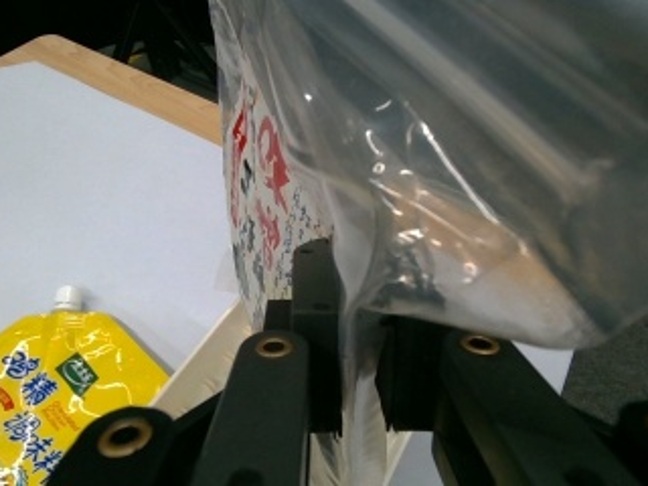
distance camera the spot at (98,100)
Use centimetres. 53.1
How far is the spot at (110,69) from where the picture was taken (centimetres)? 58.6
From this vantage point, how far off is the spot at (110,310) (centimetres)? 36.4
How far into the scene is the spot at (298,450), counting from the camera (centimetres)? 5.0
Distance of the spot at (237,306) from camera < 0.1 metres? No.
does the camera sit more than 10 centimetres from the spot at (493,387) No.
